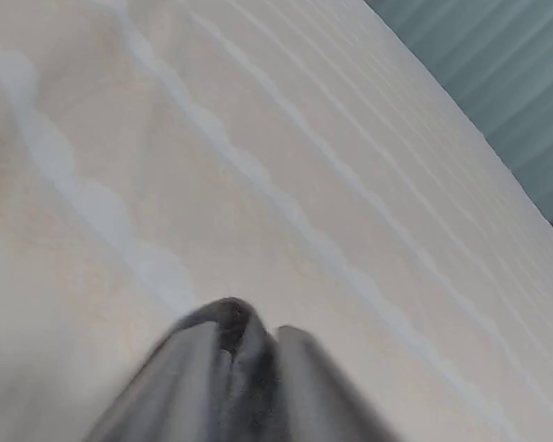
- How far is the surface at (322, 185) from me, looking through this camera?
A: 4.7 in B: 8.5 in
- B
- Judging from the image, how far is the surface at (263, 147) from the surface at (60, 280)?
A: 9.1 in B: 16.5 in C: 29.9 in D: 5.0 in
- D
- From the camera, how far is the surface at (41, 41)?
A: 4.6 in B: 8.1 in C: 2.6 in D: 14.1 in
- A
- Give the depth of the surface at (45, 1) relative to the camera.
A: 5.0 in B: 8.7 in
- A
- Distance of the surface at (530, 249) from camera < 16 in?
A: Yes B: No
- B
